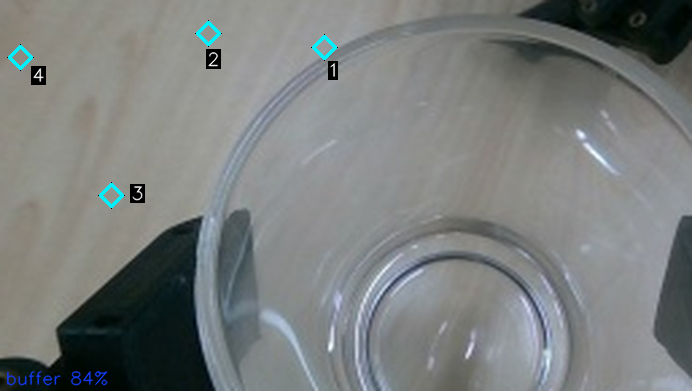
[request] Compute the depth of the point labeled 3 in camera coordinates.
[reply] around 9.8 inches
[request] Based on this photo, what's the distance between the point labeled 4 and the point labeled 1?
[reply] around 5.5 inches
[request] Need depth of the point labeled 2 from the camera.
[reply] around 10.7 inches
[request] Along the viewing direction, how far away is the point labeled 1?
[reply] around 10.2 inches
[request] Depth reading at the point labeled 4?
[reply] around 11.2 inches
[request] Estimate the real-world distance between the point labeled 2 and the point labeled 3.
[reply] around 3.3 inches
